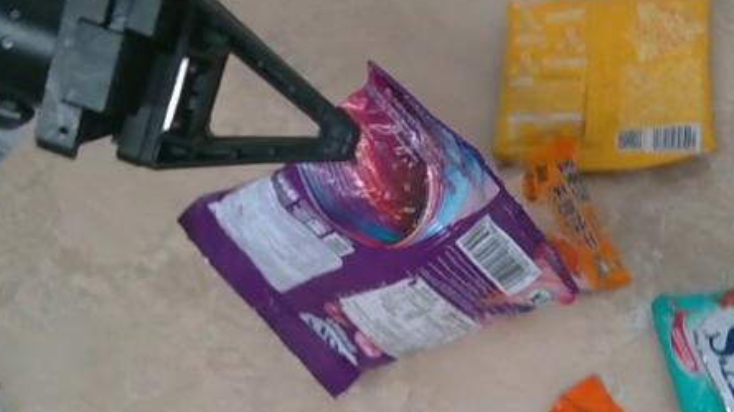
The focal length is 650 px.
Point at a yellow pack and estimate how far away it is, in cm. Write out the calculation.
Location: (607, 66)
Edges: (501, 80), (709, 73)
Size in the image = sqrt((709 - 501)**2 + (80 - 73)**2) = 208 px
True size ~ 12.7 cm
Depth = focal length * true size / size in the image = 650 * 12.7 / 208 = 39.7 cm
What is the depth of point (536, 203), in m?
0.394
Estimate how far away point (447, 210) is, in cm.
25.9
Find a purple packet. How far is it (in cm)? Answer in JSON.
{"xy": [371, 257], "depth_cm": 28.3}
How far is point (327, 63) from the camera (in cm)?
52.6
